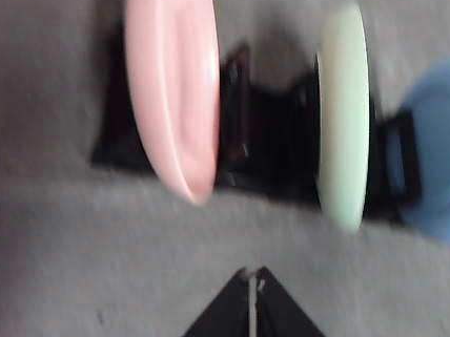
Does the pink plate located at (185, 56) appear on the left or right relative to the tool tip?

I'm going with left.

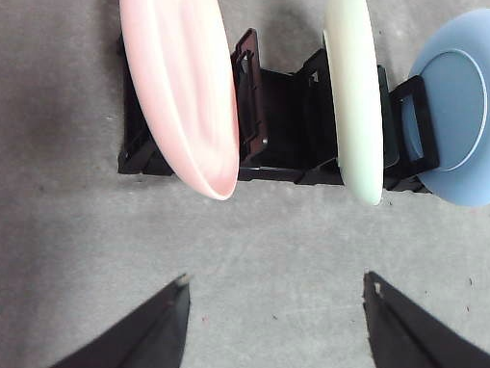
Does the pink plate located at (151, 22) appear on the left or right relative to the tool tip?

I'm going with left.

